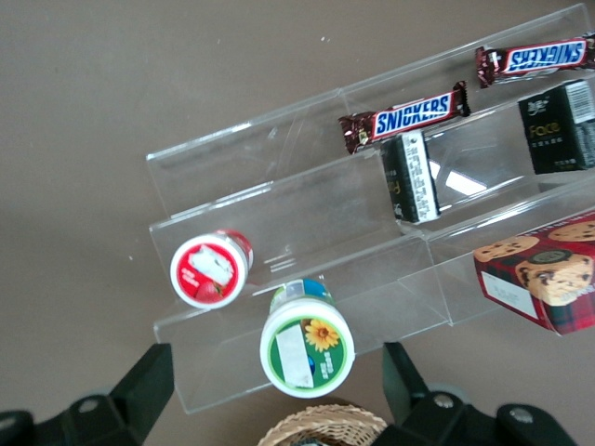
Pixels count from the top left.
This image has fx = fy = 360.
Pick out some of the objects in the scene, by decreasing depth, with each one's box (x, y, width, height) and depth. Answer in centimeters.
wicker basket: [258, 404, 129, 42]; 41.8 cm
clear plastic tiered tray: [148, 5, 447, 408]; 41.5 cm
snickers bar: [338, 81, 132, 73]; 38.8 cm
snickers bar: [475, 33, 120, 55]; 37.8 cm
small black box: [519, 80, 76, 94]; 29.9 cm
red cookie box: [473, 210, 122, 124]; 20.8 cm

